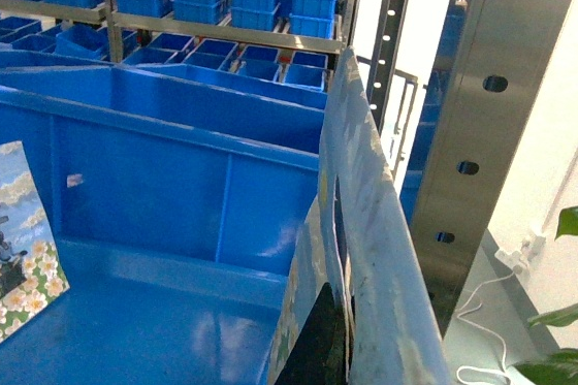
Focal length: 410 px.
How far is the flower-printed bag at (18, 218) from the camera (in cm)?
36.6
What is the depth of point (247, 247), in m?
0.45
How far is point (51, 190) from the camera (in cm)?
44.0
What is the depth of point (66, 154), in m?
0.42
